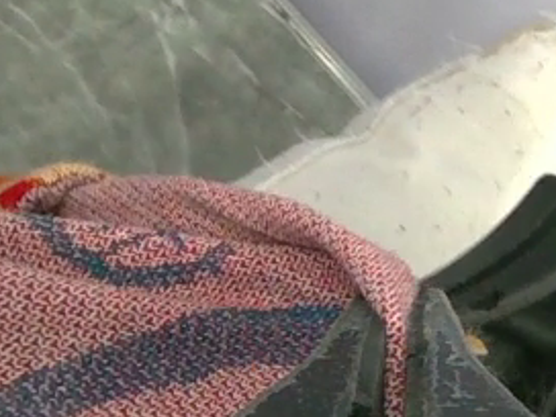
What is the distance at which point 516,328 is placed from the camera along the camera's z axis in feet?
0.647

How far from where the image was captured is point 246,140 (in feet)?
1.897

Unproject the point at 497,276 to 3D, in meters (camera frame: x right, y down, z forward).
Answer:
(0.053, 0.017, 0.210)

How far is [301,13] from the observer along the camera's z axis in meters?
0.700

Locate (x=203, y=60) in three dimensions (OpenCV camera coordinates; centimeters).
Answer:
(-4.6, -9.6, 59.2)

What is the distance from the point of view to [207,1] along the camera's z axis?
0.620m

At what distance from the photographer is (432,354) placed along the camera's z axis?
10.7 centimetres

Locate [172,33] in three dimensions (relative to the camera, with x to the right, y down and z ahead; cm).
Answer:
(-6.5, -11.3, 59.1)

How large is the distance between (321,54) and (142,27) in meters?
0.134

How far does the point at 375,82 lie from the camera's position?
27.13 inches

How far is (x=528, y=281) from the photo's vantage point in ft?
0.655

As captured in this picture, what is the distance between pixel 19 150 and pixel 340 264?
38.6 centimetres

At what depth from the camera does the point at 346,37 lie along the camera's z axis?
68.4 cm

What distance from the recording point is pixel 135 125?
0.546 metres
